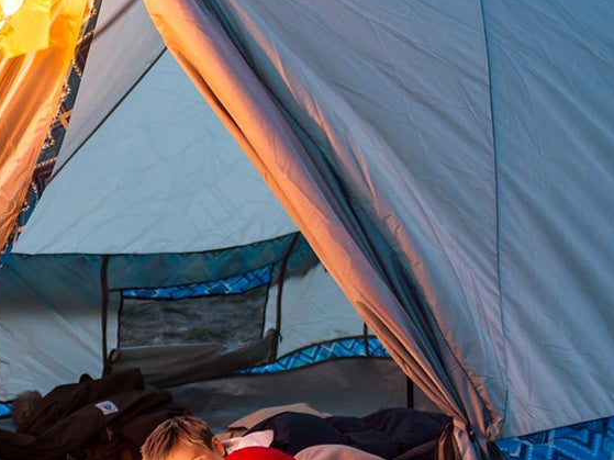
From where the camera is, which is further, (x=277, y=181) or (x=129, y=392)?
(x=129, y=392)

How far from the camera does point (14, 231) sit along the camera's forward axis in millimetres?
3964

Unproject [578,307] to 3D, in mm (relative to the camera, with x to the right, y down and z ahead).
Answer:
(694, 208, 3281)

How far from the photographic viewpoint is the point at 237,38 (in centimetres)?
347

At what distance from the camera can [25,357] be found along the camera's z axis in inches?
219

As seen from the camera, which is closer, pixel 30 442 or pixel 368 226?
pixel 368 226

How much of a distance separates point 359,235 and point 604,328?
2.24 feet

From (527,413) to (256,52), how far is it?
4.01 feet

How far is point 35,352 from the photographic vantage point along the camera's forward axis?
5.62 metres

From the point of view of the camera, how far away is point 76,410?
4.97 meters

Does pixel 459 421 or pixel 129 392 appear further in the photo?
pixel 129 392

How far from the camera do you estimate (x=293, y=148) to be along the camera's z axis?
3236 millimetres

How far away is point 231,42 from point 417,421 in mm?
1784

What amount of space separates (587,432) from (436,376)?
0.41m

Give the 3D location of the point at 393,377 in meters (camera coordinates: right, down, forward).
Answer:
(0.41, 0.72, 5.95)

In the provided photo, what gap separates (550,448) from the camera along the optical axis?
3064 millimetres

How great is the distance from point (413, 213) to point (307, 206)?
11.0 inches

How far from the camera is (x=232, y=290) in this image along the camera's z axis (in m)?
6.34

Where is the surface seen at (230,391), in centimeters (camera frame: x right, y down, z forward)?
(-37, 78, 578)

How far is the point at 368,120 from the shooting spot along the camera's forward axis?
340 centimetres

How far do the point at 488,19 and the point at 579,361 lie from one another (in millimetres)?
1076
